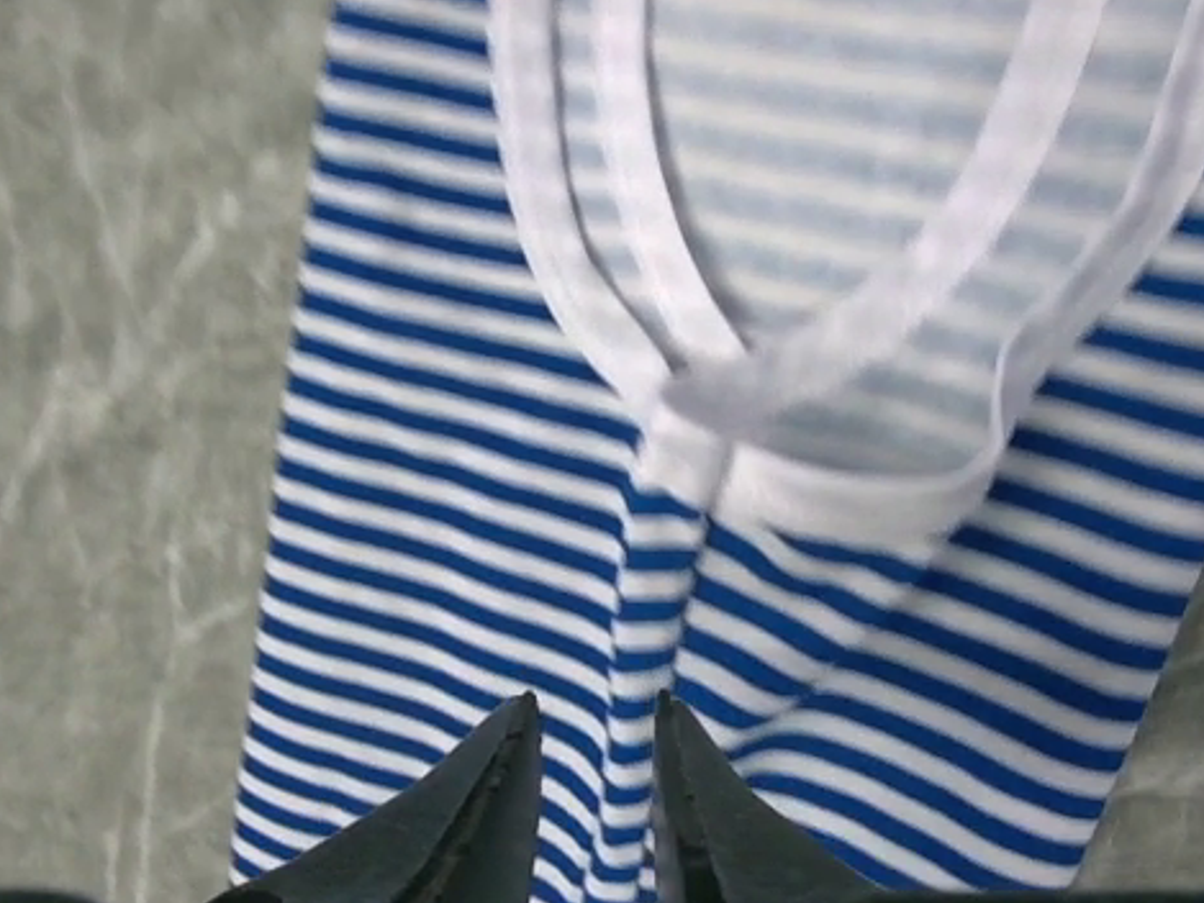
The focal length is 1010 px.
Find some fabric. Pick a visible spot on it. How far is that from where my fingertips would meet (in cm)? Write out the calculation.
Where the fingertips would meet: at (592, 723), depth ≈ 14.9 cm
Fabric: at (766, 378), depth ≈ 19.4 cm
Forward = object depth − fingertip depth = 19.4 − 14.9 = 4.5 cm
Right of the fingertips ≈ 3.2 cm
Down from the fingertips ≈ -6.1 cm
Total distance = √(forward² + right² + down²) = √(4.5² + 3.2² + (-6.1)²) = 8.2 cm
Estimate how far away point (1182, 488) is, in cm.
16.8
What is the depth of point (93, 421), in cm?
26.9
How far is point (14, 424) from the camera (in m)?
0.282
